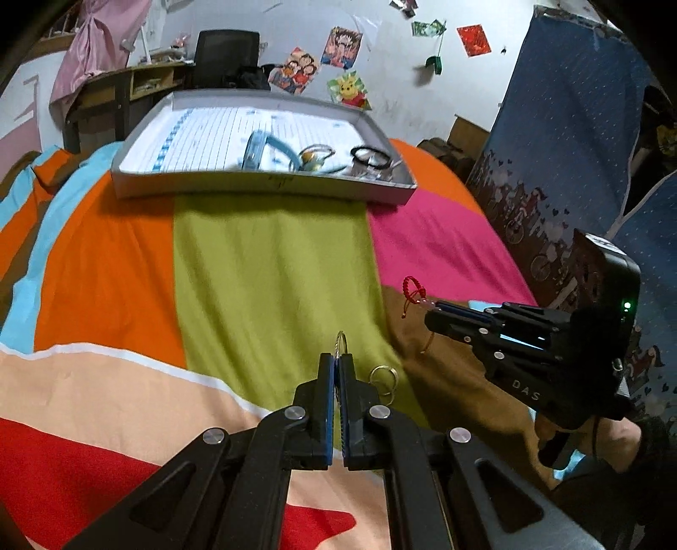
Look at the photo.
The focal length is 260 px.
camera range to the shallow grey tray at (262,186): 23.4 cm.
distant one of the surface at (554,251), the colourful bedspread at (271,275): The surface at (554,251).
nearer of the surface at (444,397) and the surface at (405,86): The surface at (444,397).
